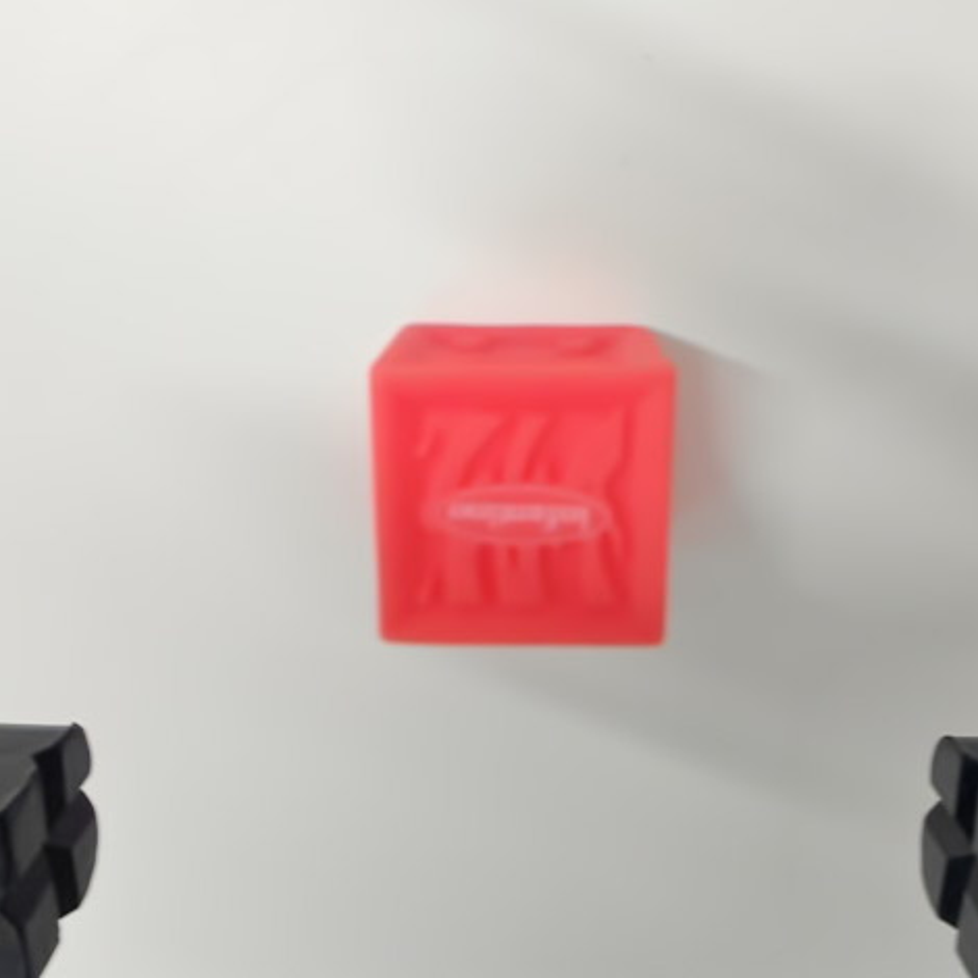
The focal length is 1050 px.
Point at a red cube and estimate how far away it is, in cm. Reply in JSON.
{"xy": [523, 438], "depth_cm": 18.6}
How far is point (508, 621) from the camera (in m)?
0.193
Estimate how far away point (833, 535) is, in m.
0.244
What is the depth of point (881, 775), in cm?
26.1
